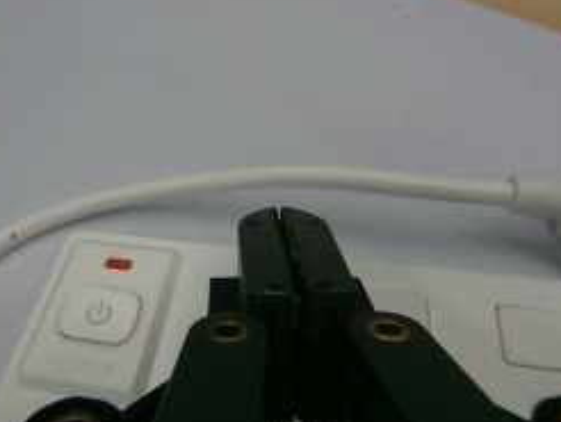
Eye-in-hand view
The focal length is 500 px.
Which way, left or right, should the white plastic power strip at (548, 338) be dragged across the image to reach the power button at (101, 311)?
left

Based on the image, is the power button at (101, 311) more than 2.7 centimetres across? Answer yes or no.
no

